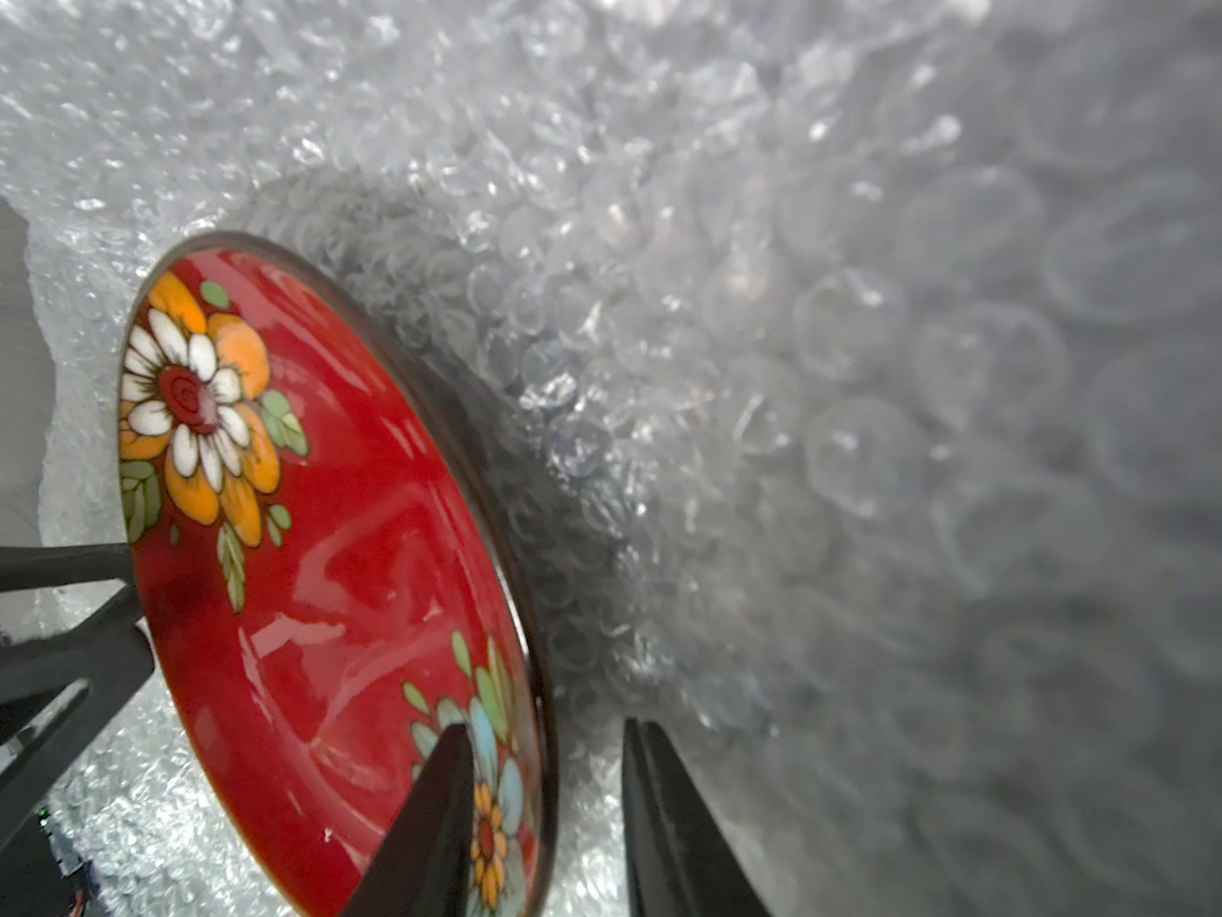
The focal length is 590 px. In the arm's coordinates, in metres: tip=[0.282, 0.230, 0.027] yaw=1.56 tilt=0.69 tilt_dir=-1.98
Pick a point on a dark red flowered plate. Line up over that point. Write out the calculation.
Dark red flowered plate: pixel (325, 581)
Where the gripper would land: (575, 746)
Error right in the image ≈ -0.076 m
Error up in the image ≈ 0.002 m
Image right, in the arm's axes = (cos(yaw), sin(yaw)) = (cos(1.56), sin(1.56)) = (0.011, 1.000)
Image up, in the arm's axes = (-sin(yaw), cos(yaw)) = (-1.000, 0.011)
Move = error right × image right + error up × image up = -0.076 × (0.011, 1.000) + 0.002 × (-1.000, 0.011) = (-0.003, -0.076) m
Target = tip + move = (0.282, 0.230) + (-0.003, -0.076) = (0.279, 0.154) m
Length of the move = √((-0.003)² + (-0.076)²) = 0.076 m
Lined up to begin with (within 0.02 m)? 0.076 ≥ 0.02, so no
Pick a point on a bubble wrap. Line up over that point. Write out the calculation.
Bubble wrap: pixel (880, 227)
Where the gripper would land: (575, 746)
Error right in the image ≈ 0.035 m
Error up in the image ≈ 0.075 m
Image right, in the arm's axes = (cos(yaw), sin(yaw)) = (cos(1.56), sin(1.56)) = (0.011, 1.000)
Image up, in the arm's axes = (-sin(yaw), cos(yaw)) = (-1.000, 0.011)
Move = error right × image right + error up × image up = 0.035 × (0.011, 1.000) + 0.075 × (-1.000, 0.011) = (-0.075, 0.036) m
Target = tip + move = (0.282, 0.230) + (-0.075, 0.036) = (0.207, 0.266) m
Length of the move = √((-0.075)² + 0.036²) = 0.083 m
Lined up to begin with (within 0.02 m)? 0.083 ≥ 0.02, so no
